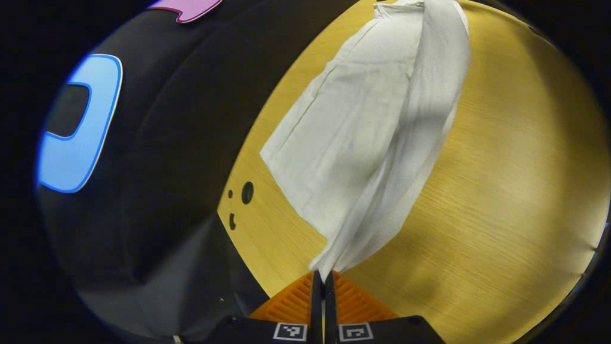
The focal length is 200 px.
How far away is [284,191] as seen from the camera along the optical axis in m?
0.33

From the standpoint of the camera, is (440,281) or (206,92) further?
(206,92)

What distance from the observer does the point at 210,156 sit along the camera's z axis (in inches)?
17.25

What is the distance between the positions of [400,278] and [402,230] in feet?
0.20

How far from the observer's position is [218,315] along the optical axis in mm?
393

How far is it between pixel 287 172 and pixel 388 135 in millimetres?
186

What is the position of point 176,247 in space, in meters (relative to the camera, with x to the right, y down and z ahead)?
(-0.371, 0.227, 0.412)

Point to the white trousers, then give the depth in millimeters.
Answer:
(373, 129), 238 millimeters

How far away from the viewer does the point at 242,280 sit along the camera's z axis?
1.671 ft

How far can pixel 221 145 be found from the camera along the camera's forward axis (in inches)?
17.67

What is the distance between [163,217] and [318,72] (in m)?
0.54

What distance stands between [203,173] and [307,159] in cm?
29.3

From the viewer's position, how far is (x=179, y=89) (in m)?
0.29

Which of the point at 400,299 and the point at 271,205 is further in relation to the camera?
the point at 271,205

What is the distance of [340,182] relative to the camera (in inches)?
10.00

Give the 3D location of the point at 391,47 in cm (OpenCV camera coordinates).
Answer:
(14.2, -25.9, 24.8)

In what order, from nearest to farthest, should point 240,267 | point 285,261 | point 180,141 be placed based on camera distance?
point 285,261 < point 180,141 < point 240,267

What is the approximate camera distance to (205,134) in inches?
15.54

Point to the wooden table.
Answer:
(511, 165)
